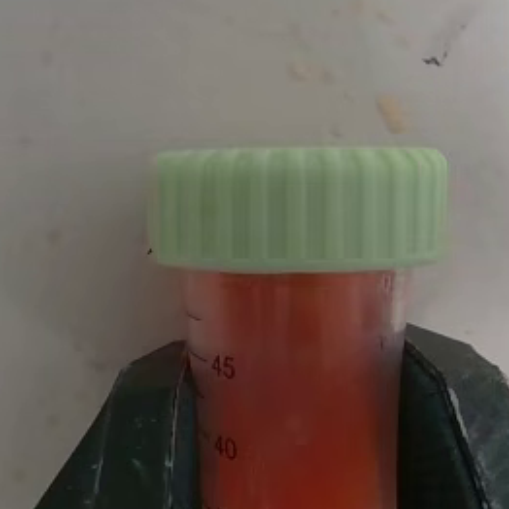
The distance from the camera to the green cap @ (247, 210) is 76 mm.
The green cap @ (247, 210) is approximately 12 mm in width.
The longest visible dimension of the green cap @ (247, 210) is 32 mm.
